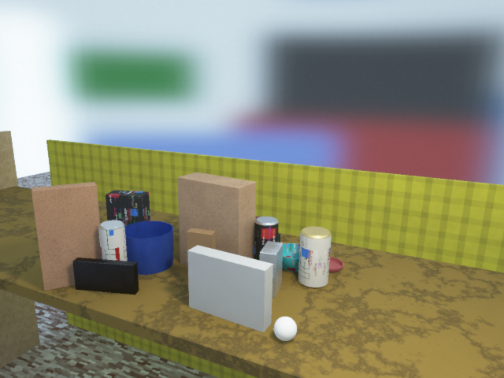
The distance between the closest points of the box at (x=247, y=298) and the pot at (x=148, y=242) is 15.7 cm.
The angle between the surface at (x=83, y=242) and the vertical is 0°.
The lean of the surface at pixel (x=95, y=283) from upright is 0°.
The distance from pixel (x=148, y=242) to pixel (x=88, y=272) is 13.6 cm.
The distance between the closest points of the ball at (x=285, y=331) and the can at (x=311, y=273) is 16.8 cm.
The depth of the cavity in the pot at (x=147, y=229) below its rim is 8.3 cm.
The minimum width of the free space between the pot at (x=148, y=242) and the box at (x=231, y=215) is 1.5 cm.
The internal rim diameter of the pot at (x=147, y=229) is 11.8 cm.
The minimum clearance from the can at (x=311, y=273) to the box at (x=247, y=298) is 15.9 cm.
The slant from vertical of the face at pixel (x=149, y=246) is 1°.
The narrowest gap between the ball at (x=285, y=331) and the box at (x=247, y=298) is 2.0 cm.
